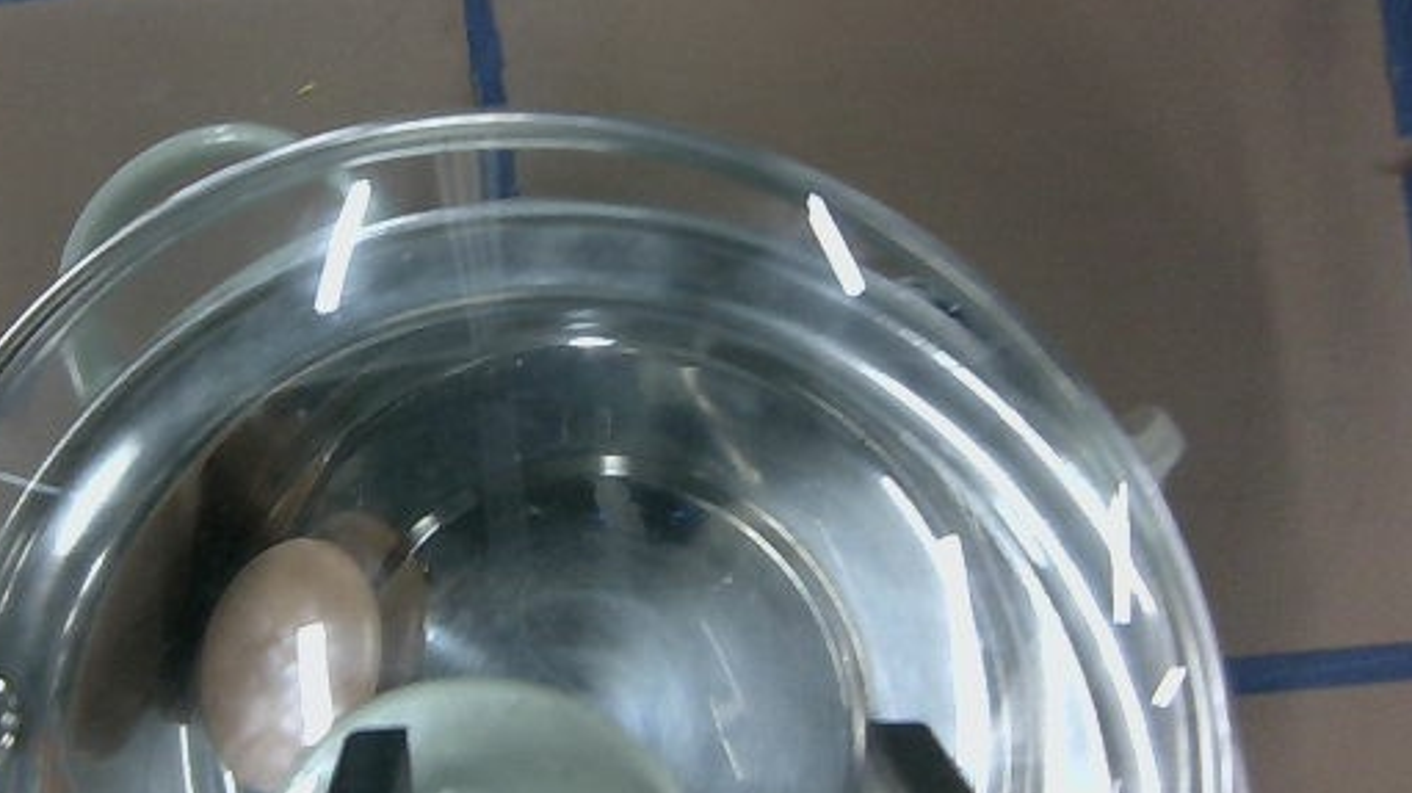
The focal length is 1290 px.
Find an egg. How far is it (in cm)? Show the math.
Position in the image: (291, 645)
Opposite edges: (208, 730), (366, 572)
Size in the image = √((366 − 208)² + (730 − 572)²) = 223 px
True size ≈ 5.0 cm
Depth = focal length × true size / size in the image = 1290 × 5.0 / 223 = 28.9 cm
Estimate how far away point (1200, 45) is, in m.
0.342
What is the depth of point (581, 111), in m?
0.366
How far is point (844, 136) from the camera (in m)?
0.355
